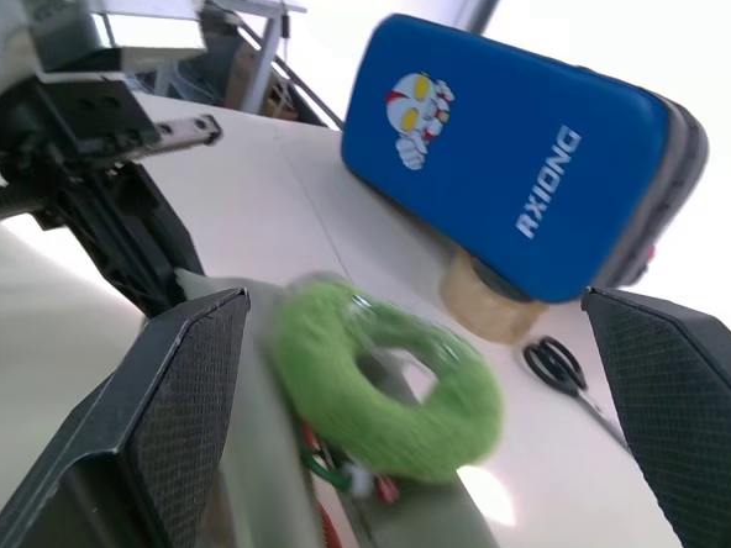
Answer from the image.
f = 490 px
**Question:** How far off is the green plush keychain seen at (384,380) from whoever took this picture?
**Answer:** Maybe 6.5in.

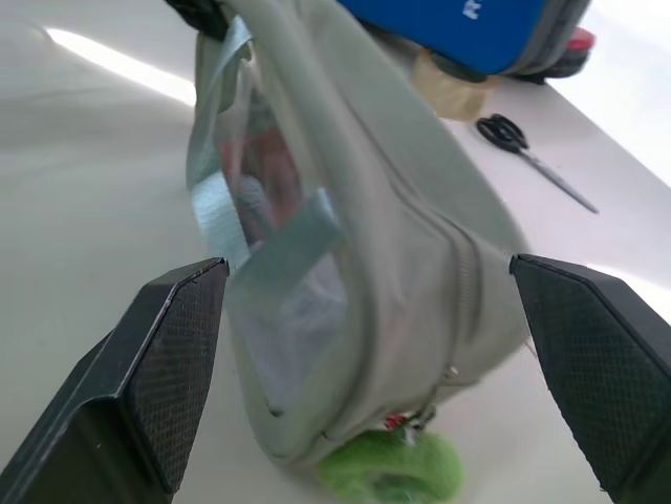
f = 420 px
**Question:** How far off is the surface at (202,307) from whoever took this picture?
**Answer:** Maybe 3.3in.

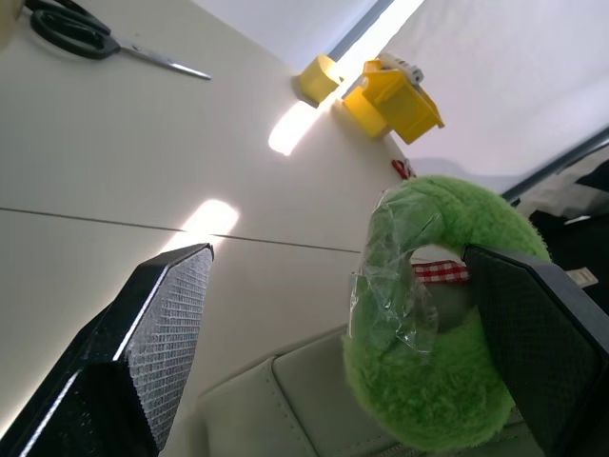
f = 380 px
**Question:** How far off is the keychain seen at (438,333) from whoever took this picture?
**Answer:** Maybe 3.8in.

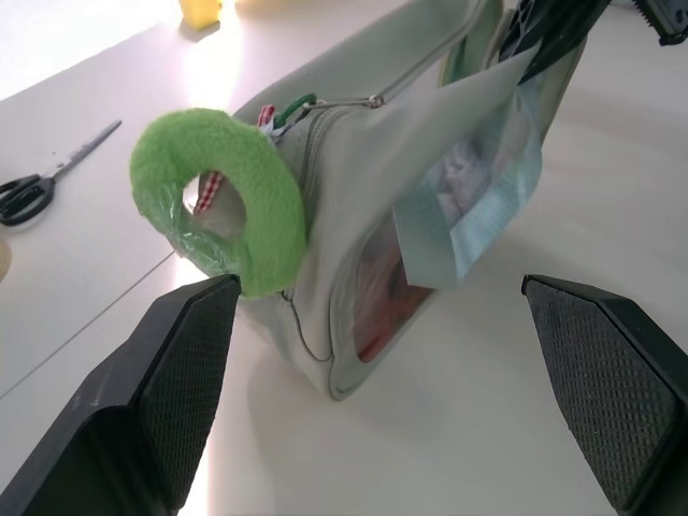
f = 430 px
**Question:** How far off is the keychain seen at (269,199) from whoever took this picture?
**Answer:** Maybe 6.4in.

